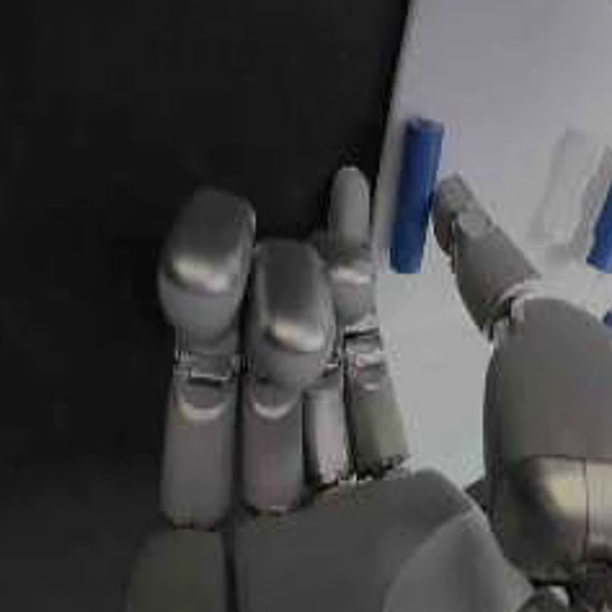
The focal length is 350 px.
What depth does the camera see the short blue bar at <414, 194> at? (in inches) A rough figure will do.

approximately 5 inches

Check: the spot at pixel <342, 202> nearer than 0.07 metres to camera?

no

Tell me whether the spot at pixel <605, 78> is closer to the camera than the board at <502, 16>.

no

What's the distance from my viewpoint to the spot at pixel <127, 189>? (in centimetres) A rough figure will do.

approximately 11 centimetres

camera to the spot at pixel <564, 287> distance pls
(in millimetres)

approximately 203 millimetres

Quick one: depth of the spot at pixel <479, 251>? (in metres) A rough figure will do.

approximately 0.10 metres

